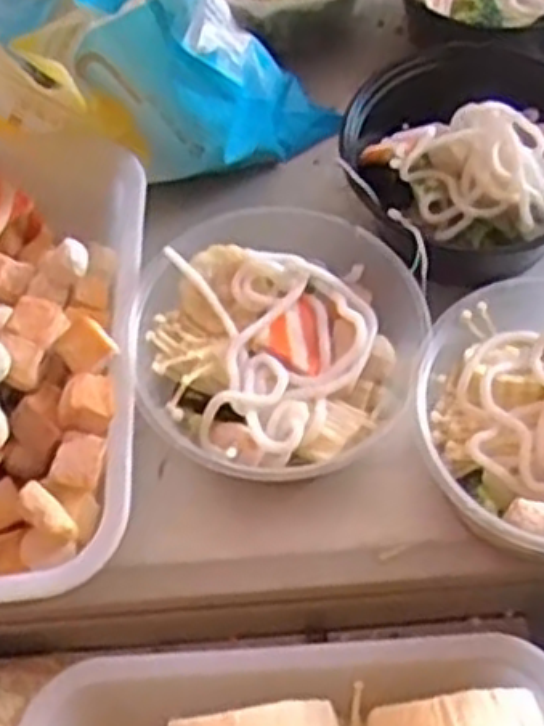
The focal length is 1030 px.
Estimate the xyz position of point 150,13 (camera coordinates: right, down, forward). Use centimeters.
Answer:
(-7.2, -20.5, 59.5)

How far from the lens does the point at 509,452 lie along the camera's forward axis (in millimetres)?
553

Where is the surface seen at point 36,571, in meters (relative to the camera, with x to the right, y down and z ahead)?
(-0.118, 0.103, 0.530)

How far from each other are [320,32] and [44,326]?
36.2cm

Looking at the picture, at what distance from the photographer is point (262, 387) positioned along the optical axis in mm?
573

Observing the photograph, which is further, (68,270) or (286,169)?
(286,169)

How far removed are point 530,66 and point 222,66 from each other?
0.20 meters

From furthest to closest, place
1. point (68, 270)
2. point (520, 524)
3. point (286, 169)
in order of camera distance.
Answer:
point (286, 169)
point (68, 270)
point (520, 524)

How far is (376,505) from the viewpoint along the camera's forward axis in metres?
0.59

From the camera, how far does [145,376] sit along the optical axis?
579 millimetres

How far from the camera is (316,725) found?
1.817ft

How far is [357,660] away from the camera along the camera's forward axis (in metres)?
0.58

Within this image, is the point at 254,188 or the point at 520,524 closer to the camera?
the point at 520,524

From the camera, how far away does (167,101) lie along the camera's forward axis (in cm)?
63.9

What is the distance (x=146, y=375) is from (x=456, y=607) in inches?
9.66

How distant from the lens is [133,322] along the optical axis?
1.895ft

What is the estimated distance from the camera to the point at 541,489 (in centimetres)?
54.6

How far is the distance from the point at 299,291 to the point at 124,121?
7.10 inches

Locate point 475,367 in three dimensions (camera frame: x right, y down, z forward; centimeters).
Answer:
(11.3, 0.2, 56.7)

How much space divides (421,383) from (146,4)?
0.27 m

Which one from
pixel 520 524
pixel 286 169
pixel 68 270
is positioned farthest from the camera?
pixel 286 169

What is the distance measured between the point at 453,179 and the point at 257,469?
0.23 metres

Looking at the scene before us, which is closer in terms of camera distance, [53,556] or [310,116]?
[53,556]
